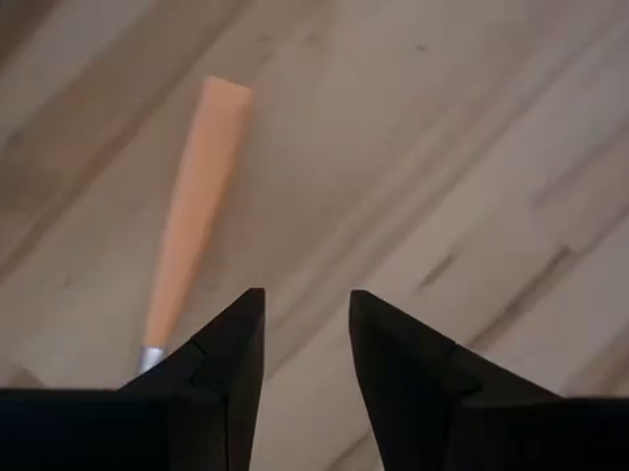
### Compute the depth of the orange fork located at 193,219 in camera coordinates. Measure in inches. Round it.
About 7in from the camera.

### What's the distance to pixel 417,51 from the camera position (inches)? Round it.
The camera is 7in from pixel 417,51.

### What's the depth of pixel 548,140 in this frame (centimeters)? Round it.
Approximately 19cm.

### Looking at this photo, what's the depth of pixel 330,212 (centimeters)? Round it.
18cm or so.

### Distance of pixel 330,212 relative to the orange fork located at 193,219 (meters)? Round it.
I'd say 0.06m.

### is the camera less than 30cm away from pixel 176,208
Yes.

